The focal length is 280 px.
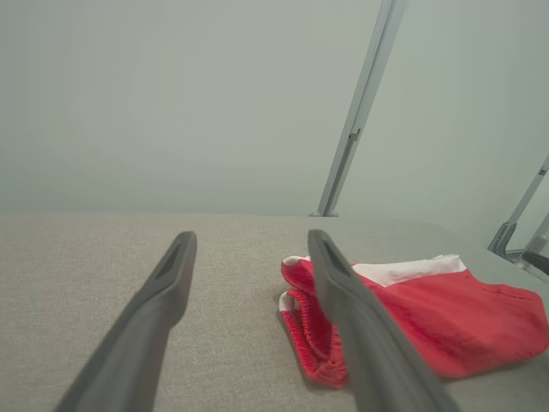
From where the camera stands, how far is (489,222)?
3.879 ft

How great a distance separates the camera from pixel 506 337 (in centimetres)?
25.7

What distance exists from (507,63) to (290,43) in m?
0.682

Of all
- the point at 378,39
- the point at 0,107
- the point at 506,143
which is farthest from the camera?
the point at 506,143

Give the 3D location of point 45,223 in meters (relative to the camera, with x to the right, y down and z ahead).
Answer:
(-0.280, 0.021, 0.319)

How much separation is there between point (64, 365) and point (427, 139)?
3.251 feet

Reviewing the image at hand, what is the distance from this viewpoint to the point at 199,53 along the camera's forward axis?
0.576 meters

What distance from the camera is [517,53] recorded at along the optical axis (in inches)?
33.17

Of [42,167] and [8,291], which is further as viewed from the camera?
[42,167]

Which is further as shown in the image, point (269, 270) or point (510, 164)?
point (510, 164)

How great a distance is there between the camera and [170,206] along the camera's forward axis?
0.688 metres

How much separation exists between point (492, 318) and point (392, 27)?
0.690 meters

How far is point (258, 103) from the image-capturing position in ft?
2.192

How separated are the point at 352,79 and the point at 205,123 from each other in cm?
38.7

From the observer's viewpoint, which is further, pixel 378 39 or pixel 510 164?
pixel 510 164

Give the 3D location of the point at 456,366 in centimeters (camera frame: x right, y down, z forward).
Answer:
(15.1, 13.4, 23.2)

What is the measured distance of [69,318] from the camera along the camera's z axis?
19.9 cm

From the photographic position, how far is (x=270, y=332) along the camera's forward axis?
23.4cm

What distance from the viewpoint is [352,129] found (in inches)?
31.57

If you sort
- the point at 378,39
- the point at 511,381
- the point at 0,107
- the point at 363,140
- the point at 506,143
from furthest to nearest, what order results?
the point at 506,143
the point at 363,140
the point at 378,39
the point at 0,107
the point at 511,381

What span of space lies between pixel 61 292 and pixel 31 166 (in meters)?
0.475

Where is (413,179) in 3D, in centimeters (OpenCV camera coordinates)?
(45.4, -8.6, 95.1)

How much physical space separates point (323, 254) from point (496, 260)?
587mm
